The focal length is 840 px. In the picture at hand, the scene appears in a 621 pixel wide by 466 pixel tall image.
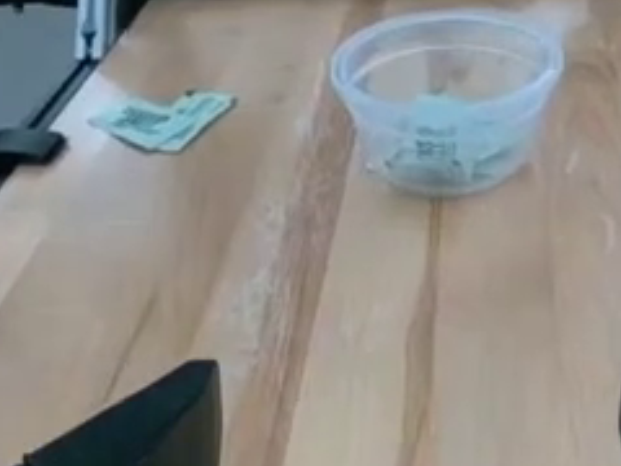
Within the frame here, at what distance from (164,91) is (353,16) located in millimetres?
143

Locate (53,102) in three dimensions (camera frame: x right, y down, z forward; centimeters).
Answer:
(-15.4, -7.8, 51.0)

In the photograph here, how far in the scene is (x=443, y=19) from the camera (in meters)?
0.415

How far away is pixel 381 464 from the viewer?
0.269 meters

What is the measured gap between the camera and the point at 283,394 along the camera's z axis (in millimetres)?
298

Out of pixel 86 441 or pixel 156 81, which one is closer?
pixel 86 441

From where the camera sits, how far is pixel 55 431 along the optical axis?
0.978 feet

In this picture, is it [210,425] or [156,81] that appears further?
[156,81]

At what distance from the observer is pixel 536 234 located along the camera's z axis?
35.4 cm

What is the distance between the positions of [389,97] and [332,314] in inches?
7.08

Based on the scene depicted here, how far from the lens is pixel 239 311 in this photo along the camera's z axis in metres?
0.337

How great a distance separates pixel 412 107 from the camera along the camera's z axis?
0.362 m

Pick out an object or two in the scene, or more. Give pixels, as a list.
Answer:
- round bin (448, 89)

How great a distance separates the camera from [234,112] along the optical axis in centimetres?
47.5

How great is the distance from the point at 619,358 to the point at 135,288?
19.5 cm

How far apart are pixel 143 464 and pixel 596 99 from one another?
40.8cm

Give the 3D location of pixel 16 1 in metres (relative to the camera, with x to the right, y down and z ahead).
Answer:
(-0.229, -0.180, 0.666)

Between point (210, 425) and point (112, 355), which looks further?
point (112, 355)
